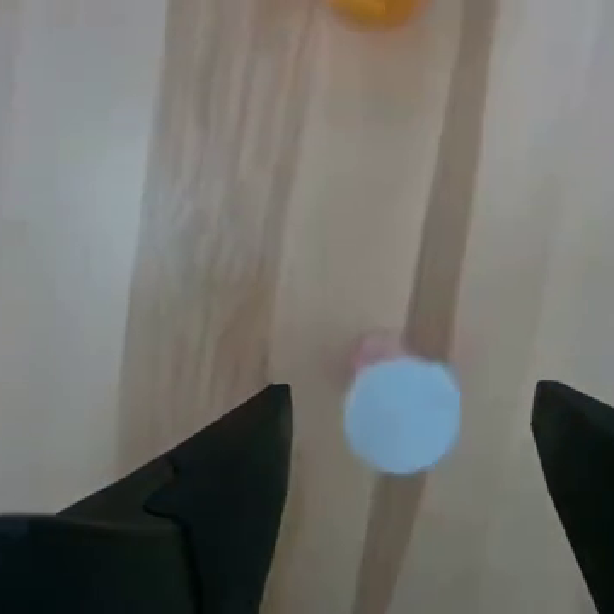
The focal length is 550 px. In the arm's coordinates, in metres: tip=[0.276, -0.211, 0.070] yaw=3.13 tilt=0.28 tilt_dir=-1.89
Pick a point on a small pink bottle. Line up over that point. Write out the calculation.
Small pink bottle: at (403, 410)
Where the gripper would land: (399, 390)
Gap right in the picture: about 0.000 m
Gap up in the picture: about -0.005 m
Picture right, in the arm's axes = (cos(yaw), sin(yaw)) = (cos(3.13), sin(3.13)) = (-1.000, 0.012)
Picture up, in the arm's axes = (-sin(yaw), cos(yaw)) = (-0.012, -1.000)
Move = gap right * picture right + gap up * picture up = 0.000 * (-1.000, 0.012) + (-0.005) * (-0.012, -1.000) = (0.000, 0.005) m
New position = tip + move = (0.276, -0.211) + (0.000, 0.005) = (0.276, -0.206) m
Distance to move = sqrt(0.000^2 + 0.005^2) = 0.005 m
Already lined up (within 0.02 m)? 0.005 < 0.02, so yes
